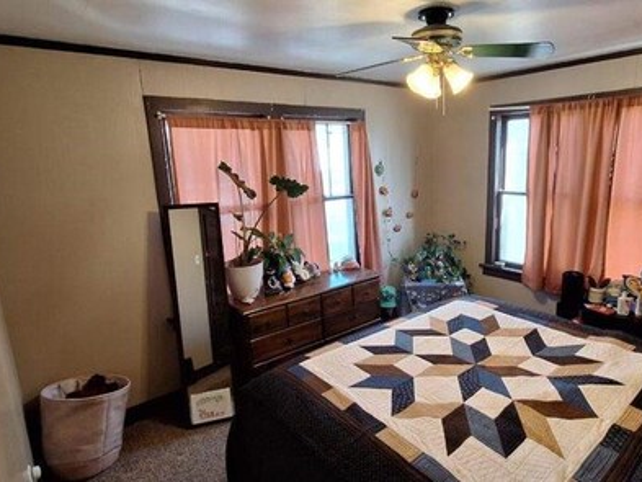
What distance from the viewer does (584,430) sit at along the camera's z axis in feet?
4.46

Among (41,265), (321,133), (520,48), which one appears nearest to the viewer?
(520,48)

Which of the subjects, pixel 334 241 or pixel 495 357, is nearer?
pixel 495 357

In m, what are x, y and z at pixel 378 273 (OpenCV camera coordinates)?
(0.49, 0.27, 3.41)

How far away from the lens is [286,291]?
3011mm

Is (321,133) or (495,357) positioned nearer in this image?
(495,357)

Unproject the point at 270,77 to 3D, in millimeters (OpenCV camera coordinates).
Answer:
(-340, -1165, 3037)

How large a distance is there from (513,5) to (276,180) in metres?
1.75

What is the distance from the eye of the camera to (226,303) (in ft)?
9.21

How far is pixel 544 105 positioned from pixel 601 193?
791 mm

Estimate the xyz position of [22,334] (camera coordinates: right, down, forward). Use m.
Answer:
(-1.60, 0.51, 2.49)

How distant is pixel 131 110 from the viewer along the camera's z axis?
8.49ft

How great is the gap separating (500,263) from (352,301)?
147 centimetres

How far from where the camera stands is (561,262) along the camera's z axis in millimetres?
3049

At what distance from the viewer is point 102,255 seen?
2619 millimetres

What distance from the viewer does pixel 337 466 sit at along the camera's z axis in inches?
53.6

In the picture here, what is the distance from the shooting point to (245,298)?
281 centimetres

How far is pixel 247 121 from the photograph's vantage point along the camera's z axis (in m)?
2.96

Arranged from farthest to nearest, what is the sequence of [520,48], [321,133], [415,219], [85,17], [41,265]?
1. [415,219]
2. [321,133]
3. [41,265]
4. [85,17]
5. [520,48]

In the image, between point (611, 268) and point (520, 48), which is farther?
point (611, 268)

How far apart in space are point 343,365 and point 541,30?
2003 mm

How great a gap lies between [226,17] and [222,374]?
6.97 feet

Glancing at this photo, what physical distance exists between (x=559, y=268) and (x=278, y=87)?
255cm
